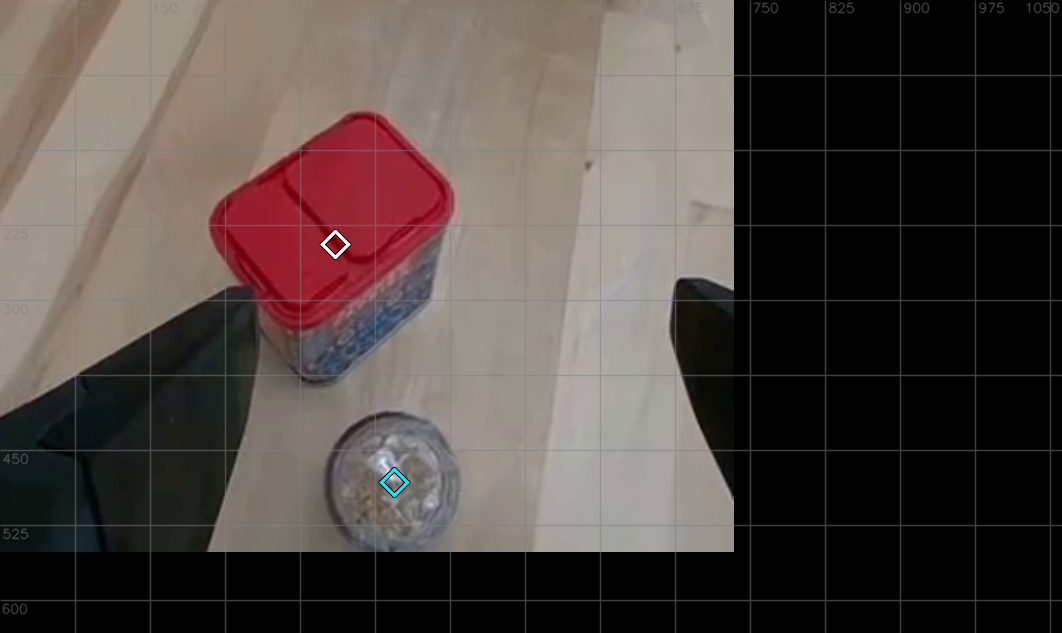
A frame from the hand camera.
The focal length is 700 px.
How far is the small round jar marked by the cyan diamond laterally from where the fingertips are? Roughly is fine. About 1 centimeter to the left, I think.
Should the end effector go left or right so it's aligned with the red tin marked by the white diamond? The answer is left.
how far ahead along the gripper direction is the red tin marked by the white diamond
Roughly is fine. 8 centimeters from the fingertips.
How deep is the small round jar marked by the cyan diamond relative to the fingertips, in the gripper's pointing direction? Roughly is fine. Something like 5 centimeters.
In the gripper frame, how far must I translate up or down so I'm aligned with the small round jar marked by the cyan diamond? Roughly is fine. Approximately 9 centimeters down.
